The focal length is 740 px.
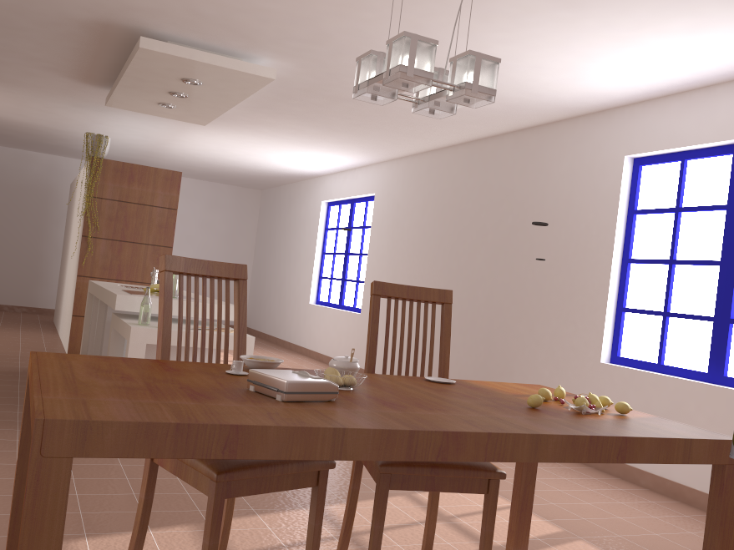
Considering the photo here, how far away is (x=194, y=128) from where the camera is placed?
7.94m

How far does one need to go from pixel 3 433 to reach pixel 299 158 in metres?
5.69

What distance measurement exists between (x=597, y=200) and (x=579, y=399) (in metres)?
3.41

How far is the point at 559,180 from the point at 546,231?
0.40 m

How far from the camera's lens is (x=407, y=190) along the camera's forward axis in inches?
314

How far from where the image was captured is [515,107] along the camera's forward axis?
18.2 feet

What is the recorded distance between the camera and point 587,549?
10.7 feet

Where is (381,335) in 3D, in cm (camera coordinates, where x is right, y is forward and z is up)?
(16, 815, -66)

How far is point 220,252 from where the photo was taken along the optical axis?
12.7 meters

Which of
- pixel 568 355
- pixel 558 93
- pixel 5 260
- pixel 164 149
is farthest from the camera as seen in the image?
pixel 5 260

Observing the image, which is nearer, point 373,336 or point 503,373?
point 373,336

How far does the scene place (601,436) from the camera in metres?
1.82

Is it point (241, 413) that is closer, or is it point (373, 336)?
point (241, 413)

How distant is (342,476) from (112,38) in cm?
330

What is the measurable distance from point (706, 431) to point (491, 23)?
8.43 feet

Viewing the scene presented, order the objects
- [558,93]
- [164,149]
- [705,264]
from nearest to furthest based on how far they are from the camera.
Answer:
1. [705,264]
2. [558,93]
3. [164,149]

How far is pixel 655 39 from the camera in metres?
3.89

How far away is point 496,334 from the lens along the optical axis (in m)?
6.21

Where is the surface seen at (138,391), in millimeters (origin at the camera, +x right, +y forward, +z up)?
(-511, 1652, -261)

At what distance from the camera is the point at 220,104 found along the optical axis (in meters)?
6.00

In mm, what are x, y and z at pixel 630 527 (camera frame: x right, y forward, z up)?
(1316, 3688, -1257)

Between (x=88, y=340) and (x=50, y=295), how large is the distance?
18.9 ft

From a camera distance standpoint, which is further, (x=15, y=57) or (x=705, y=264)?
(x=15, y=57)
